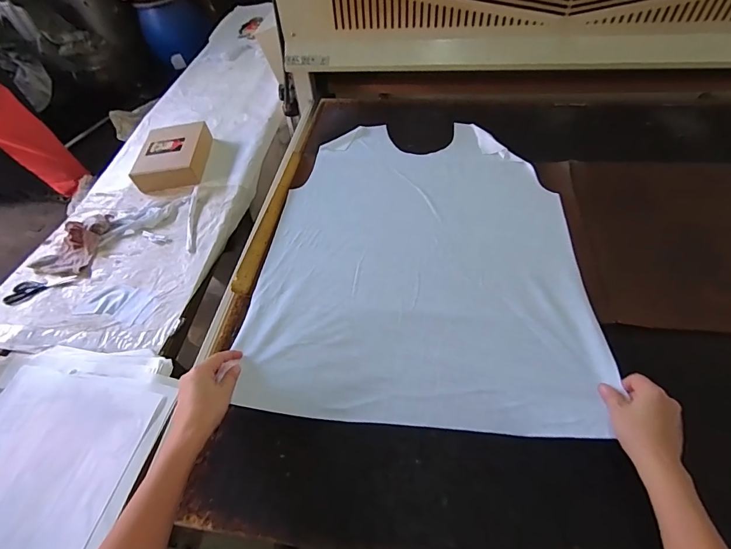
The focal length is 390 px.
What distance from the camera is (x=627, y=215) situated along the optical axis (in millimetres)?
793

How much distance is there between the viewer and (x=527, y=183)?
0.807 m

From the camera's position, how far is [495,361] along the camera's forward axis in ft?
1.900

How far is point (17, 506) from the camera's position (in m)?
0.633

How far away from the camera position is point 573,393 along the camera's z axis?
0.531m

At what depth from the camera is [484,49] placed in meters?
0.986

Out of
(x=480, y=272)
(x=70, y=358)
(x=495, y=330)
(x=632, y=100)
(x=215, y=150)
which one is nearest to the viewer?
(x=495, y=330)

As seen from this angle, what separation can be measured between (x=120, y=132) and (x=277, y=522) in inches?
76.80

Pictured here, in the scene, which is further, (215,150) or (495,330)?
(215,150)

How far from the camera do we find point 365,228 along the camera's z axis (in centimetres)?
77.5

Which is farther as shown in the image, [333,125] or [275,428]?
[333,125]

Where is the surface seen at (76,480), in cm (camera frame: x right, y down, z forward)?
(-46.7, 33.3, 63.5)

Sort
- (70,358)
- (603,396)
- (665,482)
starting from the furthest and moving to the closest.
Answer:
(70,358), (603,396), (665,482)

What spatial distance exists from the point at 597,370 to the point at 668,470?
15.9 centimetres

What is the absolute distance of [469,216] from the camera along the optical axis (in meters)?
0.772

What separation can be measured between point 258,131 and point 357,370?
3.767 ft

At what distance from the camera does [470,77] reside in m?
1.174

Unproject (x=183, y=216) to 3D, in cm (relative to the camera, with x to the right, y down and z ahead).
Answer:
(-55.2, -17.6, 118.8)

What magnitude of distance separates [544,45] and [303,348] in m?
0.941

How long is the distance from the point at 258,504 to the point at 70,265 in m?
0.990

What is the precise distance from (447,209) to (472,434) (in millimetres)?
440

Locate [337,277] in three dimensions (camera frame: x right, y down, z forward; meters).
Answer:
(-0.050, 0.006, 0.698)

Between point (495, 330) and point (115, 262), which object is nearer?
point (495, 330)
